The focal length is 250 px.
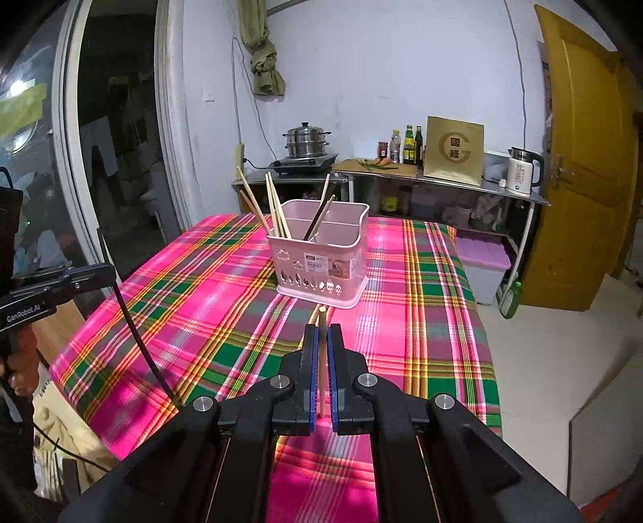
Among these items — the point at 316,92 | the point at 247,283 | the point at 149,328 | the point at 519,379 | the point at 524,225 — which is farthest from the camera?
the point at 316,92

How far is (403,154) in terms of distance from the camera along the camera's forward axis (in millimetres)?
1395

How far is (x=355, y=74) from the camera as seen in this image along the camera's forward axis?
1230mm

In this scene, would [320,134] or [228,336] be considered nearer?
[228,336]

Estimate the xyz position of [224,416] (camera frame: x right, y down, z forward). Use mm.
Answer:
(-31, 46, 64)

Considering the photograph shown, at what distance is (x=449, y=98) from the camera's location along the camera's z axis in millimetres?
1101

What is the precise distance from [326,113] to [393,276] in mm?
1478

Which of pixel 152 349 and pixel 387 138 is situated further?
pixel 387 138

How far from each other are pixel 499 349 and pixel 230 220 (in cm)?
137.7

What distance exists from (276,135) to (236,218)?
122.1 cm

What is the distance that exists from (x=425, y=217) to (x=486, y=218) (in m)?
0.412

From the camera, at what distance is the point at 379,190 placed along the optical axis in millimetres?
1488

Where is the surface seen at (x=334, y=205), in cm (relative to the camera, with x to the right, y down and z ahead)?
(2.3, -10.8, 40.4)

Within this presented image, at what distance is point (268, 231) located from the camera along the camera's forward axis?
1.244ft

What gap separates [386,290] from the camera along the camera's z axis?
0.414m

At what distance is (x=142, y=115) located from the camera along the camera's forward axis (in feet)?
6.251

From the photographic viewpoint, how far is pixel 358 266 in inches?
14.55

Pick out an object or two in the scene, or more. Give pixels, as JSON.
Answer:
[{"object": "pale wooden chopstick", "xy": [322, 317]}]
